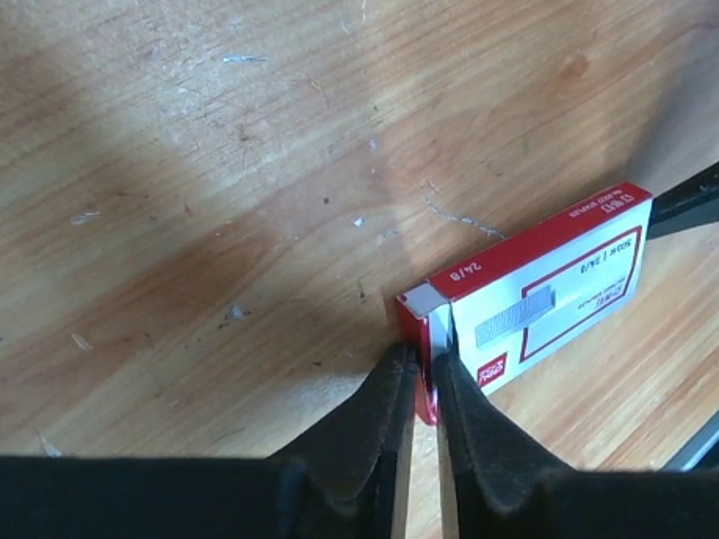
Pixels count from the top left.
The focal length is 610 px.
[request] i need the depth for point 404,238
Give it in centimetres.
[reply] 13.4
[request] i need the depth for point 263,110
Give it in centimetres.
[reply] 10.3
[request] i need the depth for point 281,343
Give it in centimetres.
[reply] 12.8
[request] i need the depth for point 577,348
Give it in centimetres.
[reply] 20.1
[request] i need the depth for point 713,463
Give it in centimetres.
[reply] 36.6
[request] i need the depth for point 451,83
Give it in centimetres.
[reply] 12.1
